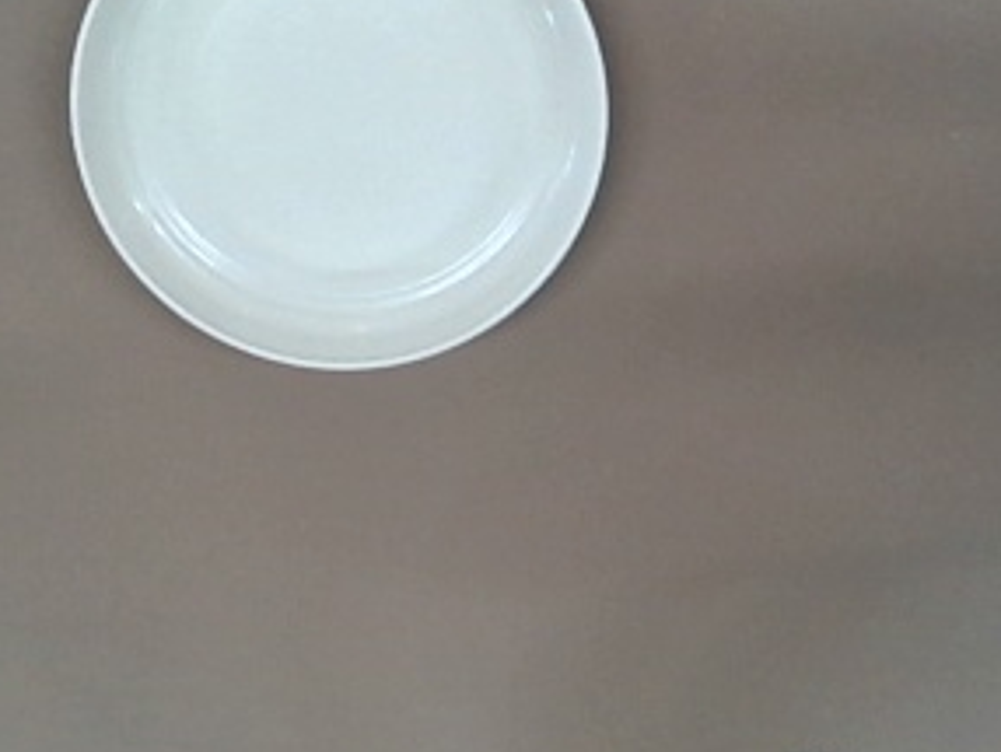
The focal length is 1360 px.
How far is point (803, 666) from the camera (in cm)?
62.8
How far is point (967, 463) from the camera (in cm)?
59.2
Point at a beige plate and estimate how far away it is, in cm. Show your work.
Pixel: (337, 110)
Endpoints: (68, 110), (607, 110)
Size in the image = 607 - 68 = 539 px
Physical size ≈ 19.9 cm
Depth = focal length · physical size / size in the image = 1360 · 19.9 / 539 = 50.2 cm
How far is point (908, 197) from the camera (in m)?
0.55
